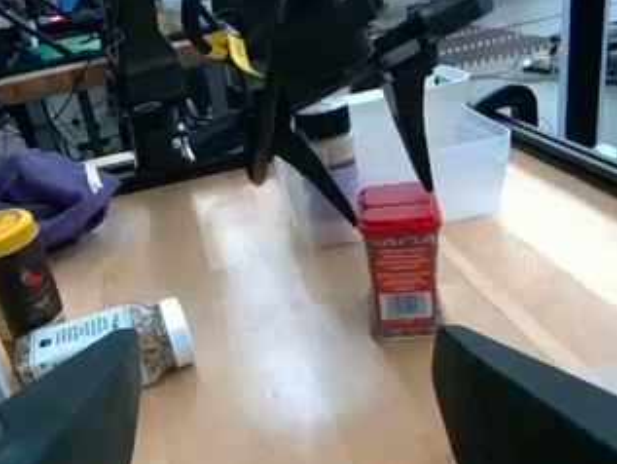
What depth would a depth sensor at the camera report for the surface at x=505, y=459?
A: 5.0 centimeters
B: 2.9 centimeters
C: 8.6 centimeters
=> C
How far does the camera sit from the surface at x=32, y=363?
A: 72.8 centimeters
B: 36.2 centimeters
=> B
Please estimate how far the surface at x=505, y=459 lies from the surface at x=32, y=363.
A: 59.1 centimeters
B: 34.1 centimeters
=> B
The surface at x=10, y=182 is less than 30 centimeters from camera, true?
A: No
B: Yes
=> A
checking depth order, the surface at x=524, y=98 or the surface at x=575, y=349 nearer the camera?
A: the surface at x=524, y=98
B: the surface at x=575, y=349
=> B
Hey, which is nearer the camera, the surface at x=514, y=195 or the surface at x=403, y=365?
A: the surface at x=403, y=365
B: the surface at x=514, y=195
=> A
